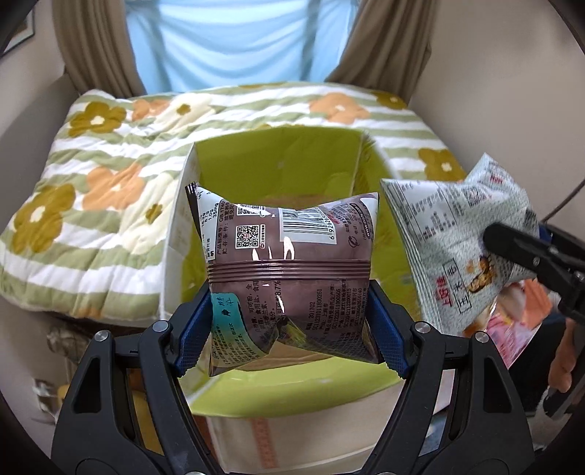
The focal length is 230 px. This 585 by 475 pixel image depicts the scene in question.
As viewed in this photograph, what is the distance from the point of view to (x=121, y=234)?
0.495m

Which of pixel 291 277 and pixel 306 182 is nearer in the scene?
pixel 291 277

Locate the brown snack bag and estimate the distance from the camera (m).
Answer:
(289, 278), 0.094 m

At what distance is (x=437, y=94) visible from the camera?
895mm

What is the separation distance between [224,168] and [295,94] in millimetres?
842

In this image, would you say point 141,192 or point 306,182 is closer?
point 306,182

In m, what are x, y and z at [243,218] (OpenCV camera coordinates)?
(-0.022, -0.003, 0.103)

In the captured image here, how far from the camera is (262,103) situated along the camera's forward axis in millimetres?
882

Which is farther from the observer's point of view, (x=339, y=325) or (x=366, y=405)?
(x=366, y=405)

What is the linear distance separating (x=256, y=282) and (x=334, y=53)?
1433mm

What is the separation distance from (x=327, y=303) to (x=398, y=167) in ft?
2.538

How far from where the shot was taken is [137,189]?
580 mm

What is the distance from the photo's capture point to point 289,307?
0.092 metres

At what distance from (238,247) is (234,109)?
3.050ft

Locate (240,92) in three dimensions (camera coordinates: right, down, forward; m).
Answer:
(-0.243, -0.621, 0.902)

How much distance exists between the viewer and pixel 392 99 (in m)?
1.072

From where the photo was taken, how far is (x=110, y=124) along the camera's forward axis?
2.131 feet

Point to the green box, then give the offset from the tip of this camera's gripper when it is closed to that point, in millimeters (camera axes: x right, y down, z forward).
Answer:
(278, 161), offset (-19, -127, 184)

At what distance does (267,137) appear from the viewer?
28.7cm
